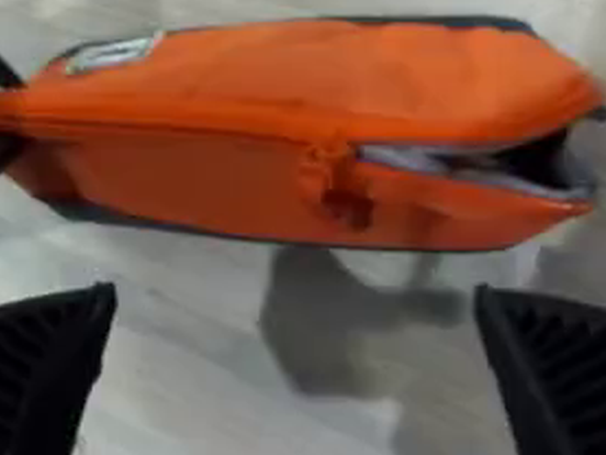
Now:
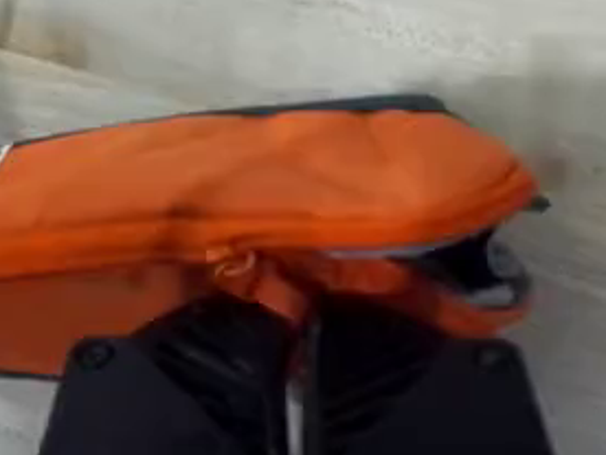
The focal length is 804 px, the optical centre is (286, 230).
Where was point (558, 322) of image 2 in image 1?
[605, 216]
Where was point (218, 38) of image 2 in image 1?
out of view
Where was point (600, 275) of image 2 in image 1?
out of view
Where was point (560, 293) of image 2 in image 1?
out of view
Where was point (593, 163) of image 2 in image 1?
out of view
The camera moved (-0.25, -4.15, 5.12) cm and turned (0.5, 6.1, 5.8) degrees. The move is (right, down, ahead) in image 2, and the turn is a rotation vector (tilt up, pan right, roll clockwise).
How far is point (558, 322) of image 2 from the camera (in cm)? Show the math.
Same point in image 1: (605, 216)
Lens distortion: small
With the camera's turn undone = (605, 216) rotated by (-0.5, -6.1, -5.8) degrees = (507, 197)
Parallax in y = 197 - 322 = -125 px
Pixels from centre = 197 - 230 = -33 px
Depth = (focal length * move down - pixels from centre * move ahead) / parallax = (804 * (-4.15) - (-33) * 5.12) / (-125) = (-3336.6 - (-168.96)) / (-125) = -3167.64 / (-125) = 25.3 cm
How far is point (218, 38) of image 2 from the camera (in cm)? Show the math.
Same point in image 1: out of view, so can't triangulate
Estimated depth ~ 27.3 cm
